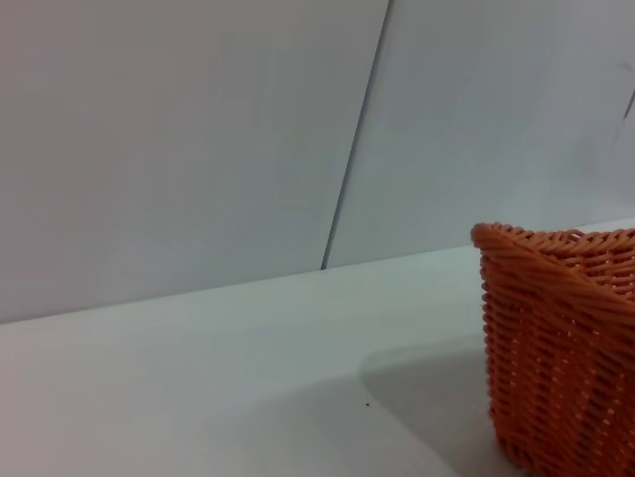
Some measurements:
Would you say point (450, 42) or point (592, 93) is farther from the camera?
point (592, 93)
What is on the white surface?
An orange-red woven basket is on the white surface.
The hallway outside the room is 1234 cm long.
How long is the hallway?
1234 cm
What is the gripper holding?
The gripper isn't seen holding or touching anything.
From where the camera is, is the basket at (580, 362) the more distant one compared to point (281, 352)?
no
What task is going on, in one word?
Unclear
